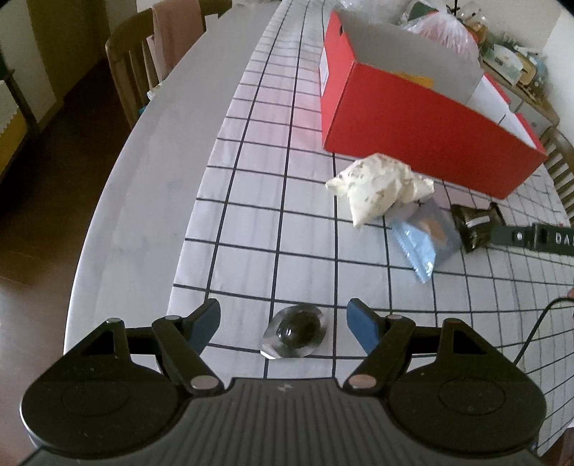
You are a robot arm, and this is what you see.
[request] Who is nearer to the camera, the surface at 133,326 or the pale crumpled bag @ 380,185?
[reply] surface at 133,326
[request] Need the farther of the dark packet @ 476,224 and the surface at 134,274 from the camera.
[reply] dark packet @ 476,224
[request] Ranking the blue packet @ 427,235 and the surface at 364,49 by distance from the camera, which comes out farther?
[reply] surface at 364,49
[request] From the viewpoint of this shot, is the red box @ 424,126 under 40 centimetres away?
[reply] yes
